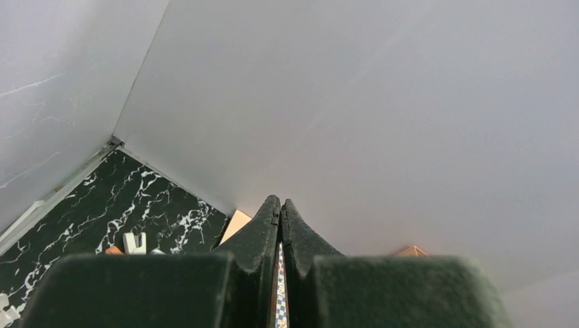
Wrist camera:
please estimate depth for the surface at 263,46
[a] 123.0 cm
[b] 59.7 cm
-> b
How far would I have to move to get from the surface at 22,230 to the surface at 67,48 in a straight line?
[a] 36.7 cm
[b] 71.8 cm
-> a
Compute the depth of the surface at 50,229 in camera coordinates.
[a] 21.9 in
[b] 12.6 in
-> a
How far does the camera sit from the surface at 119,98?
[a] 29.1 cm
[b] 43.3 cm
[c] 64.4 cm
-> c
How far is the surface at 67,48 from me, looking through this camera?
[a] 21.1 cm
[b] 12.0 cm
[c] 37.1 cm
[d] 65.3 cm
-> c
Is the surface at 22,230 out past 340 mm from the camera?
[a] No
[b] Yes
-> b
